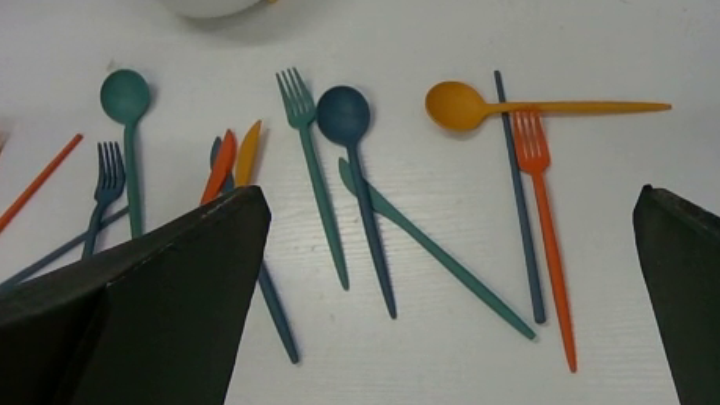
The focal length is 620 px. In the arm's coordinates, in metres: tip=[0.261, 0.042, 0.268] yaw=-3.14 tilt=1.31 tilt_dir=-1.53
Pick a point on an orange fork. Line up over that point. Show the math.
Orange fork: at (526, 124)
Going straight down, the gripper lands at: (514, 330)
Offset right in the picture: about 0.014 m
Offset up in the picture: about 0.141 m
Picture right, in the arm's axes = (cos(yaw), sin(yaw)) = (cos(-3.14), sin(-3.14)) = (-1.000, -0.002)
Picture up, in the arm's axes = (-sin(yaw), cos(yaw)) = (0.002, -1.000)
Move = offset right * picture right + offset up * picture up = 0.014 * (-1.000, -0.002) + 0.141 * (0.002, -1.000) = (-0.014, -0.141) m
Target = tip + move = (0.261, 0.042) + (-0.014, -0.141) = (0.247, -0.099) m
Length of the move = sqrt((-0.014)^2 + (-0.141)^2) = 0.142 m
Lined up already (within 0.02 m)? 0.142 >= 0.02, so no
